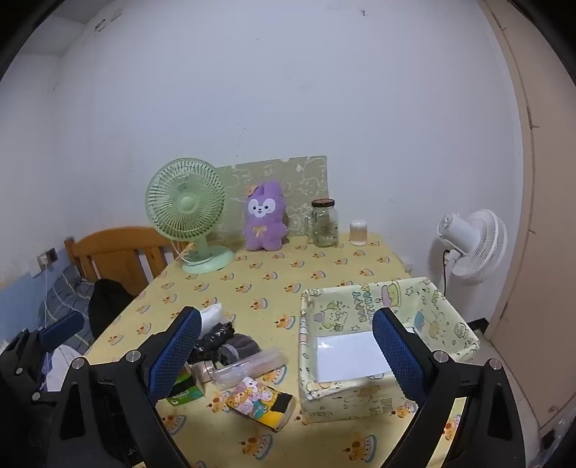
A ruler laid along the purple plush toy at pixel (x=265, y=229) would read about 0.225 m.
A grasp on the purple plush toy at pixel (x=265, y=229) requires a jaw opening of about 0.117 m.
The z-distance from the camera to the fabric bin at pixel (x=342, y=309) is 0.301 m.
